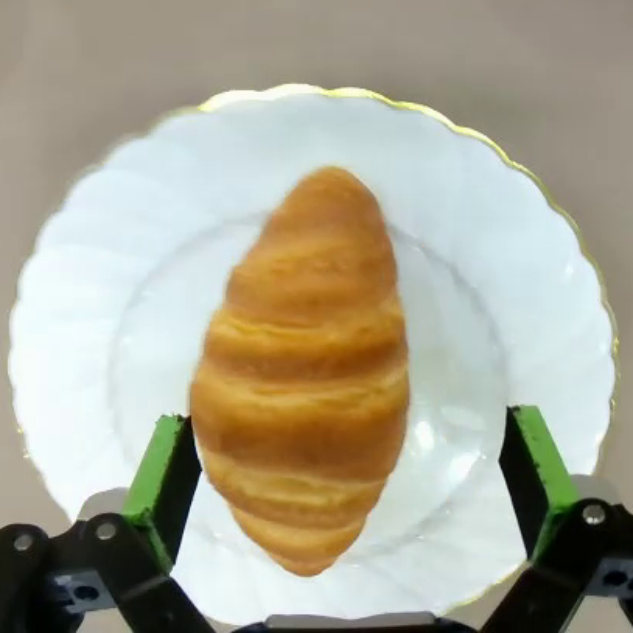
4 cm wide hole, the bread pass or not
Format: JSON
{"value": false}
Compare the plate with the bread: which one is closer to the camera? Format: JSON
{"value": "bread"}
